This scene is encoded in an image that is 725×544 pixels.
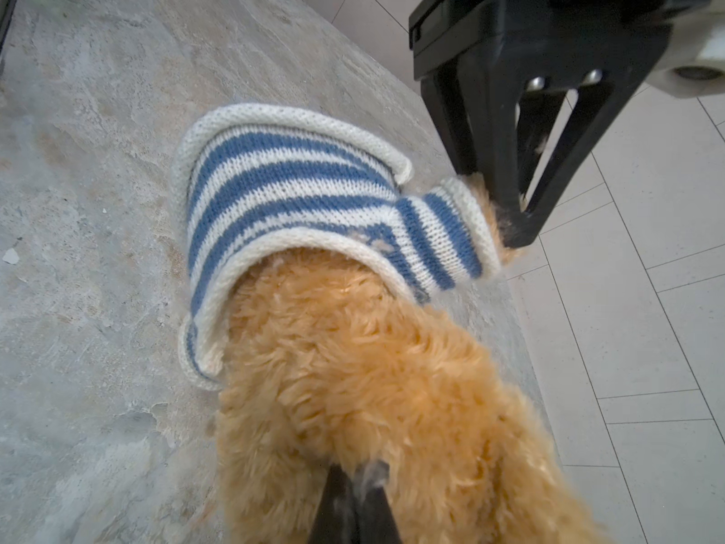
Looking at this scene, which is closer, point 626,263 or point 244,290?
point 244,290

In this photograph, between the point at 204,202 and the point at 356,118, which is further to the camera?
the point at 356,118

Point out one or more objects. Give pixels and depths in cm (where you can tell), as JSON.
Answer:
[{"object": "sleeve", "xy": [440, 235], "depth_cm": 11.6}, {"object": "paw", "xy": [486, 201]}]

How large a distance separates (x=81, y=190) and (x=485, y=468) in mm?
272

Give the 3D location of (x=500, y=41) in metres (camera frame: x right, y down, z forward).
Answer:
(0.042, -0.066, 0.102)

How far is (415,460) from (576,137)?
0.428 feet

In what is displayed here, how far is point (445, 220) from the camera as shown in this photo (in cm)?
11.8

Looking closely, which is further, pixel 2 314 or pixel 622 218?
pixel 622 218

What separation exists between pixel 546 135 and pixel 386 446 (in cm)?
14.5

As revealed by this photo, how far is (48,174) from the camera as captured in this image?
0.19m

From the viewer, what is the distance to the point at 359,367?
0.290 feet

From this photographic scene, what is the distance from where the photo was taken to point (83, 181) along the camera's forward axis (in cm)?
20.2

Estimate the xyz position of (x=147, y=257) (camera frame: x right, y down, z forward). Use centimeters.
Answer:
(-15.3, -0.9, 21.0)

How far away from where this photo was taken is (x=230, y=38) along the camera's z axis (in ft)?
1.15

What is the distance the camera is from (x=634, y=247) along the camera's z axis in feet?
1.75

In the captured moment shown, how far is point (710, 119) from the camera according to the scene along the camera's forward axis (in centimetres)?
50.2

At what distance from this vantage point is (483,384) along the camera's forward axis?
0.323 ft

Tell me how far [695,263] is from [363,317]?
0.62 metres
